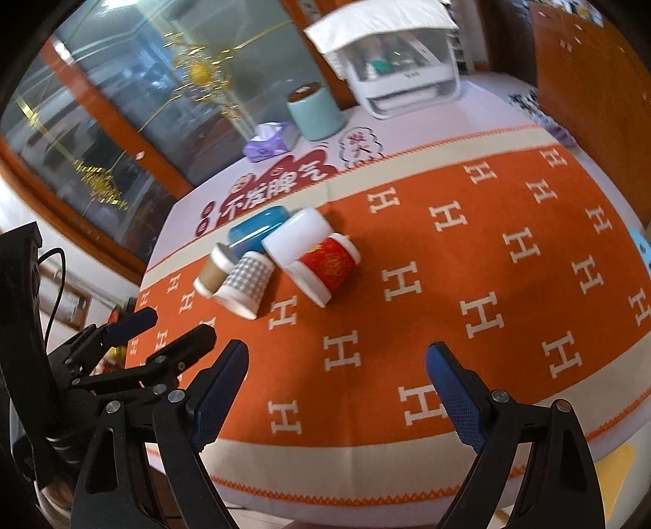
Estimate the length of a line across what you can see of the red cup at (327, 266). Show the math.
Actual size: about 5.8 cm
Opposite edges: (311, 250), (343, 283)
Size in pixels = sqrt((343 - 311)^2 + (283 - 250)^2) = 46 px
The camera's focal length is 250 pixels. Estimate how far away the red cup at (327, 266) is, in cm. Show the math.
Depth = focal length * actual size / size in pixels = 250 * 5.8 / 46 = 31.5 cm
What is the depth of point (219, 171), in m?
0.791
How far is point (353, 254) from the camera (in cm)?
31.7
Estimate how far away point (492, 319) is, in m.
0.246
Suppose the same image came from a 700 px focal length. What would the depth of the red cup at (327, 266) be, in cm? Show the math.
Depth = focal length * actual size / size in pixels = 700 * 5.8 / 46 = 88.3 cm
